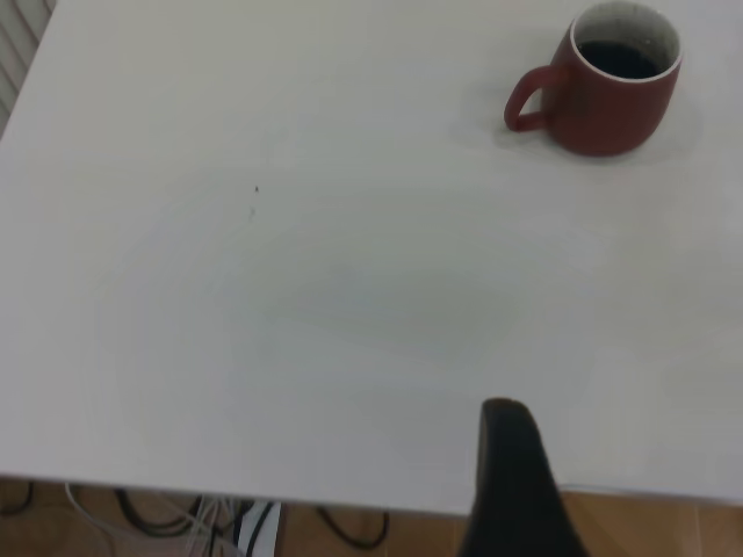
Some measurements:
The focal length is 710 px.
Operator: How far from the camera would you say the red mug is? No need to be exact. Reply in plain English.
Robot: Its depth is about 49 cm.
